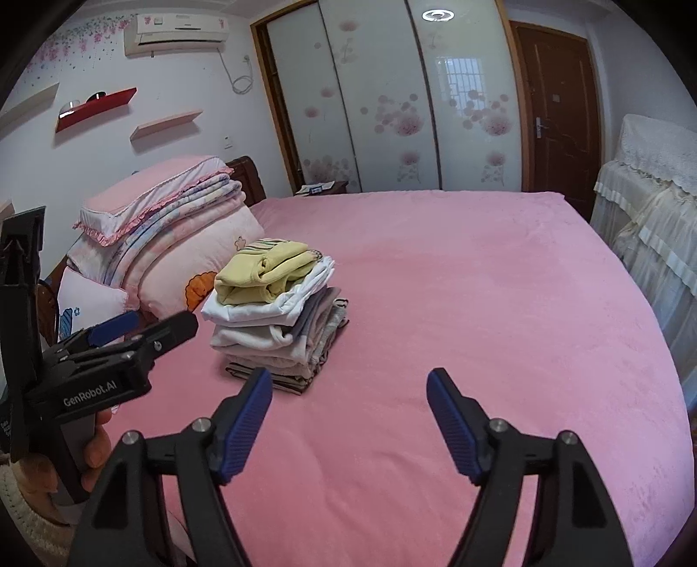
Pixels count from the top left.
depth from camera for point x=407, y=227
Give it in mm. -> approximately 1062 mm
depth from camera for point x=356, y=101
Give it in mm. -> approximately 1742 mm
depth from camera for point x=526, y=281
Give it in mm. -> approximately 627 mm
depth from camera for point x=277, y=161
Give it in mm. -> approximately 2151 mm
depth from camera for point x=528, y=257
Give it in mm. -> approximately 715 mm
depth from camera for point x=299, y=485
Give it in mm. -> approximately 357 mm
